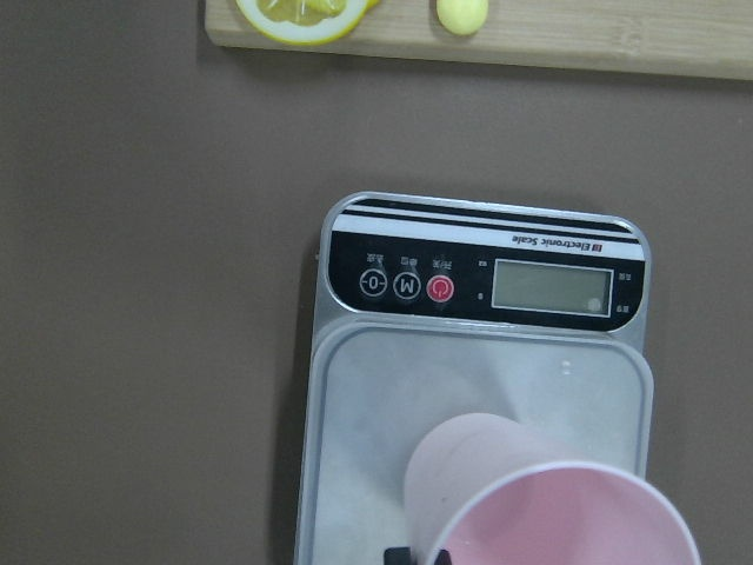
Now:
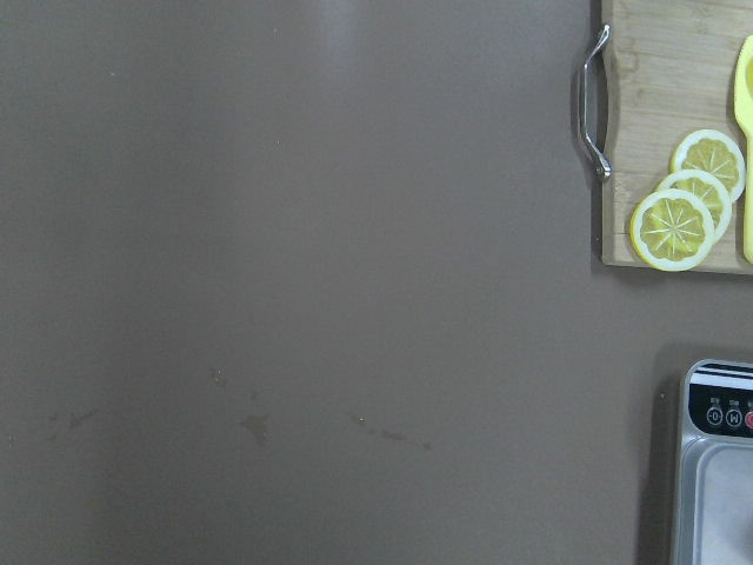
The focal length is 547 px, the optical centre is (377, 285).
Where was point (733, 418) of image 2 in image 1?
[405, 286]
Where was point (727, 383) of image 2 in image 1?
[397, 229]
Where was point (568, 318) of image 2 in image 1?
[158, 135]
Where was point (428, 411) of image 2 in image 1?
out of view
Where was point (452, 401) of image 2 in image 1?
out of view
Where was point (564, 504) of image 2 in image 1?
[151, 421]
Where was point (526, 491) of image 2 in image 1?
[88, 402]
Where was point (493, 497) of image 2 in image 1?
[34, 412]
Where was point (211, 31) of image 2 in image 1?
out of view
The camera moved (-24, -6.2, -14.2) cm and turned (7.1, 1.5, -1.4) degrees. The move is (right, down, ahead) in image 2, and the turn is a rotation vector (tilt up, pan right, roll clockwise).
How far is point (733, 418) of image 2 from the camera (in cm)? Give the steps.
Match in image 1: (405, 286)
Lens distortion: small
Corrected for the turn = (405, 286) rotated by (-7.1, -1.5, 1.4) degrees = (390, 355)
Parallax in x = 390 - 733 = -343 px
Pixels from centre = 390 - 377 = 13 px
Depth = (focal length * move right - pixels from centre * move ahead) / parallax = (547 * (-24) - 13 * (-14.2)) / (-343) = (-13128 - (-184.6)) / (-343) = -12943.4 / (-343) = 37.7 cm
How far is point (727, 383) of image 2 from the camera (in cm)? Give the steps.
Match in image 1: (397, 229)
Lens distortion: small
Corrected for the turn = (397, 229) rotated by (-7.1, -1.5, 1.4) degrees = (383, 297)
Parallax in x = 383 - 727 = -344 px
Pixels from centre = 383 - 377 = 6 px
Depth = (focal length * move right - pixels from centre * move ahead) / parallax = (547 * (-24) - 6 * (-14.2)) / (-344) = (-13128 - (-85.2)) / (-344) = -13042.8 / (-344) = 37.9 cm
